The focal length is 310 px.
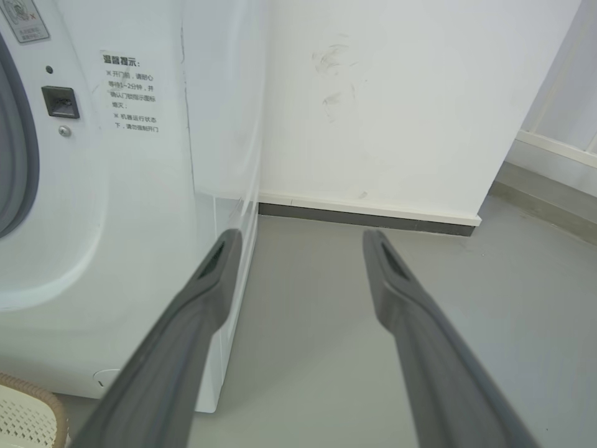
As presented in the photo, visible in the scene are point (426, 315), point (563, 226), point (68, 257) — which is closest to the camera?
point (426, 315)

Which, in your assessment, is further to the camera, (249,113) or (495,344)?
(495,344)

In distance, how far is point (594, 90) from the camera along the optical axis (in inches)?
43.43

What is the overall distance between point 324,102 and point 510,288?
710mm

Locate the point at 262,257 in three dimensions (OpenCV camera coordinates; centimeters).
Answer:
(-9.7, 9.0, 83.7)

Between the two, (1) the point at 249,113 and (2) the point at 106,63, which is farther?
(1) the point at 249,113

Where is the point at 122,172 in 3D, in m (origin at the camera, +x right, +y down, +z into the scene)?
(-0.135, -0.040, 0.233)

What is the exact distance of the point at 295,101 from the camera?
798 millimetres

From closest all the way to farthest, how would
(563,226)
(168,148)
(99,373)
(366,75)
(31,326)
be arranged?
(168,148), (31,326), (99,373), (366,75), (563,226)

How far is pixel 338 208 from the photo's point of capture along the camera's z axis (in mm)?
954

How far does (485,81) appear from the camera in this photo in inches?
29.75

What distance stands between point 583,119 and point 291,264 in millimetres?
1294

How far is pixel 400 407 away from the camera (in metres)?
0.541

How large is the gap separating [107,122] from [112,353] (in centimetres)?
31.3

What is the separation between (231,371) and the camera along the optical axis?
57.1 cm

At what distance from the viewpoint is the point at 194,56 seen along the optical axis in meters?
0.207

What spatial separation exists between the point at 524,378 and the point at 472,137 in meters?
0.597

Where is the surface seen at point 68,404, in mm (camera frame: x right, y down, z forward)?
(-370, 290, 477)

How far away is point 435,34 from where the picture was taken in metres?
0.701

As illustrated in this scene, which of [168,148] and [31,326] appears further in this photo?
[31,326]

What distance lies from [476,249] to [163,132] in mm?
996

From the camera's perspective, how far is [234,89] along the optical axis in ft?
1.153
